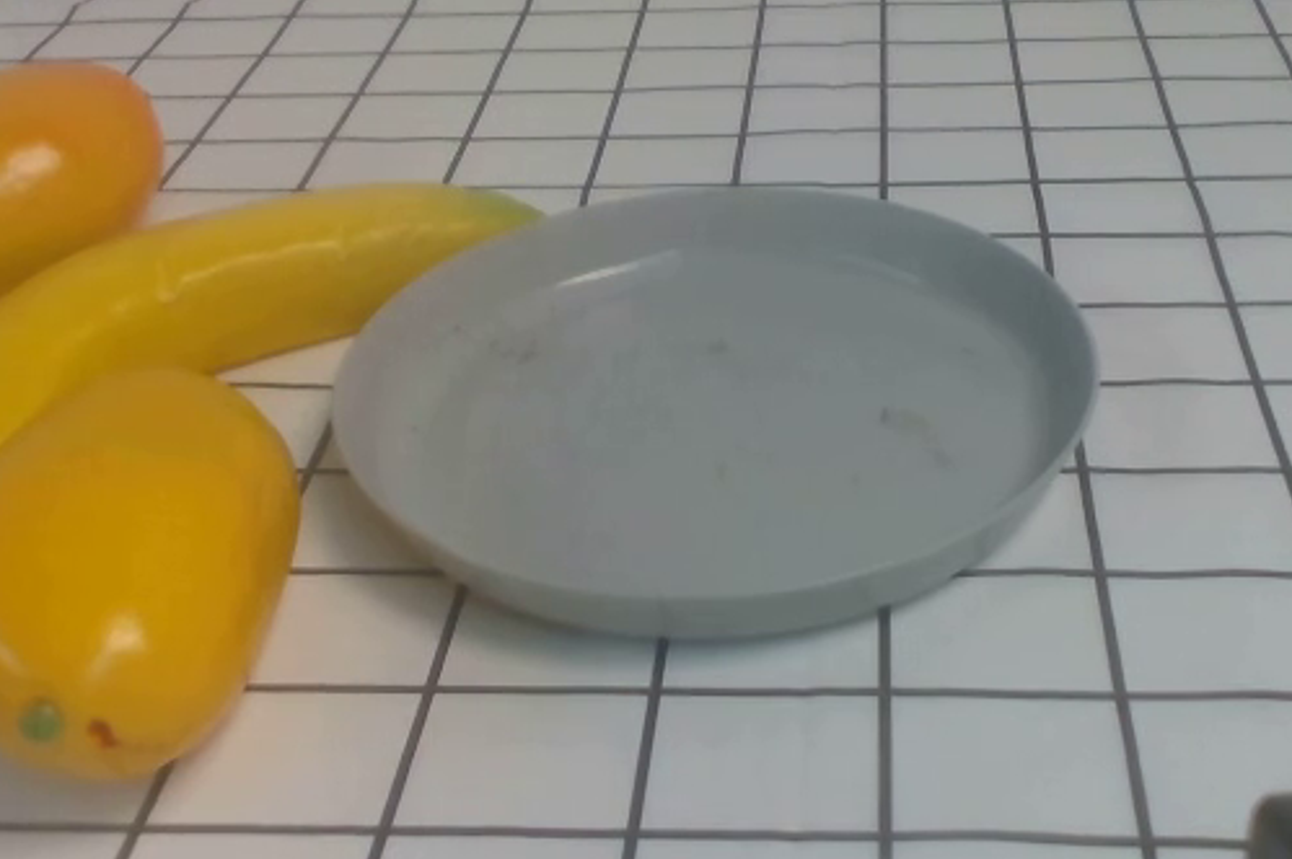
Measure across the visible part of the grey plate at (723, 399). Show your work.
Actual size ≈ 18.8 cm
Opposite edges: (335, 413), (1091, 413)
Size in pixels = 1091 - 335 = 756 px
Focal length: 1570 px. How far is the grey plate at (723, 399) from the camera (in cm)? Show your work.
Distance = focal length * actual size / size in pixels = 1570 * 18.8 / 756 = 39.0 cm
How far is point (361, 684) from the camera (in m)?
0.345
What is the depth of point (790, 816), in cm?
30.9
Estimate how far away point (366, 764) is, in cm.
32.6
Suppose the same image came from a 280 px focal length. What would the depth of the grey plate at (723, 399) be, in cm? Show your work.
Distance = focal length * actual size / size in pixels = 280 * 18.8 / 756 = 7.0 cm
